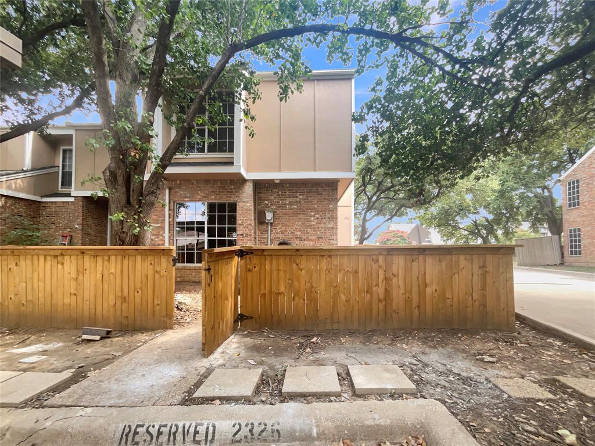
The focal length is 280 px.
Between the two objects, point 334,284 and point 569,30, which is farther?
point 569,30

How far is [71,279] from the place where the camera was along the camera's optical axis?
503 cm

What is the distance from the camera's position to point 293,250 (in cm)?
476

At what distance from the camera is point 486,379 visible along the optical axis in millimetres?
3156

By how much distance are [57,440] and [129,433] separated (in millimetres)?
579

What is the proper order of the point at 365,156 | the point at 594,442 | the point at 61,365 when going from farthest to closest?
the point at 365,156, the point at 61,365, the point at 594,442

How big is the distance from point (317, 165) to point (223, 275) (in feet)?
19.0

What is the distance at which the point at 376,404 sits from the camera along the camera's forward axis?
103 inches

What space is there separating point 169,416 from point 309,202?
7.34 metres

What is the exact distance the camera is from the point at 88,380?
10.5 feet

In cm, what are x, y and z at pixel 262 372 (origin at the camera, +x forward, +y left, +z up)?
(327, 40, -173)

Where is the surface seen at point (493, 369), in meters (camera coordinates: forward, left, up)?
(3.41, -2.37, -1.77)

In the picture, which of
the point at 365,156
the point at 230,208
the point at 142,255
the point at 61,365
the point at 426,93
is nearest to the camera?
the point at 61,365

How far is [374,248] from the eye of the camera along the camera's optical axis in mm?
4703

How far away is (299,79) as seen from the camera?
696cm

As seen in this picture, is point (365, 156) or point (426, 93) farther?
point (365, 156)

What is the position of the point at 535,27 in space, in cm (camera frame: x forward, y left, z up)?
(571, -481, 396)

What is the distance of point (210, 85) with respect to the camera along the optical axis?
223 inches

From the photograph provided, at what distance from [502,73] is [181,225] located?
944 centimetres

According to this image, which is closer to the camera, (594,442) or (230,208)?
(594,442)

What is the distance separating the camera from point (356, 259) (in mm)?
4734

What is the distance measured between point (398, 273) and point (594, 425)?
8.56 ft

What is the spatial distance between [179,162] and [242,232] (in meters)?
2.95
